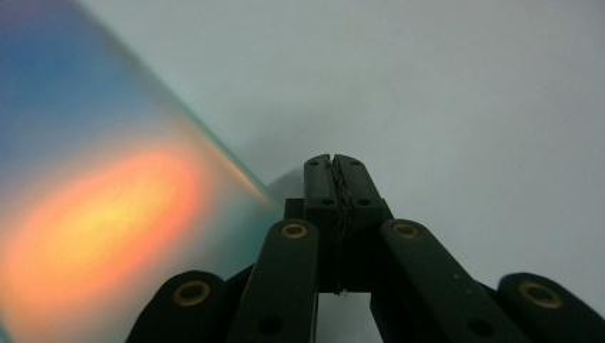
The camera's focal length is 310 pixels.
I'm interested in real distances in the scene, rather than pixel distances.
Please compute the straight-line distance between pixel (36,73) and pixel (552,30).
258 millimeters
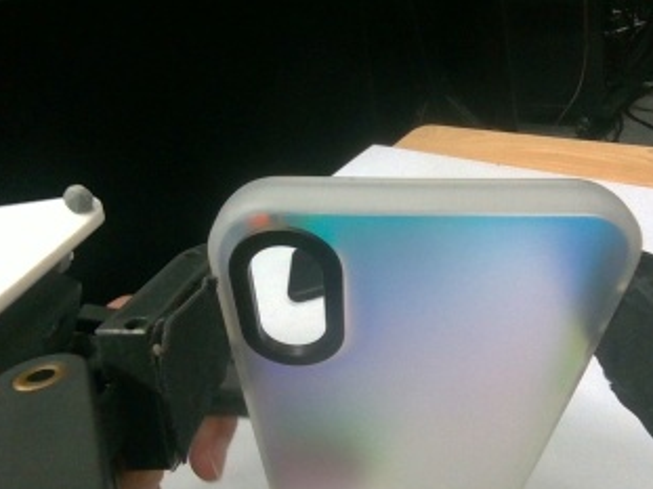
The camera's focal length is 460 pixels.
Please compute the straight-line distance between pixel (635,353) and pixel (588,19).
1516 millimeters
